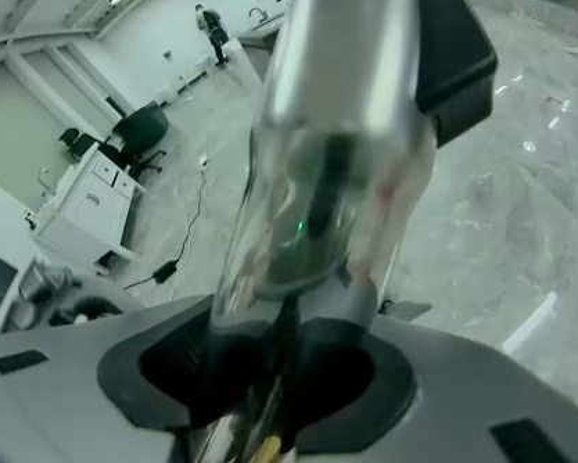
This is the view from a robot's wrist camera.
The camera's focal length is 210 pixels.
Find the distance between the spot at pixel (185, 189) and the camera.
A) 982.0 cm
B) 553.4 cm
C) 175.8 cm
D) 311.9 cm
C
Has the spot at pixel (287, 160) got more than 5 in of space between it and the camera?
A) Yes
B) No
B
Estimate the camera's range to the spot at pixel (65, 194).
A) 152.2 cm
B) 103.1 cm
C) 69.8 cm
B
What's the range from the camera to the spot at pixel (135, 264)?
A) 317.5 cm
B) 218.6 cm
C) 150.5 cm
C
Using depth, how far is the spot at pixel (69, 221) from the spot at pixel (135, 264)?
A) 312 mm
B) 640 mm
B
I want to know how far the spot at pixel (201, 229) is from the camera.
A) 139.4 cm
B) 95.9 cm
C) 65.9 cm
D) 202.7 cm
A
